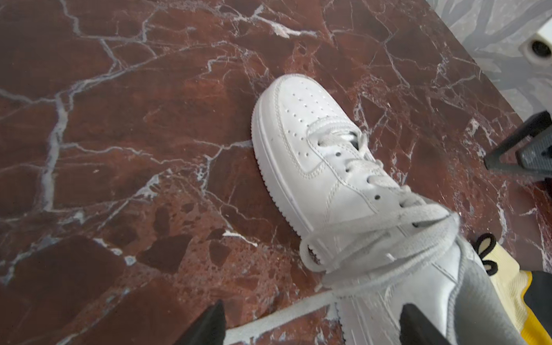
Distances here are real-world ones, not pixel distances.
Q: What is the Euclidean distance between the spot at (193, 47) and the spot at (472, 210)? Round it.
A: Approximately 37 centimetres.
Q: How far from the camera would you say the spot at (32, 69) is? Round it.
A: Approximately 22 centimetres.
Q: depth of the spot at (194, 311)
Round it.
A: Approximately 18 centimetres.
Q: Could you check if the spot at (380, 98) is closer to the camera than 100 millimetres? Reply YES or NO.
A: NO.
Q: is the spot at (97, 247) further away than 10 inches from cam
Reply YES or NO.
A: NO.
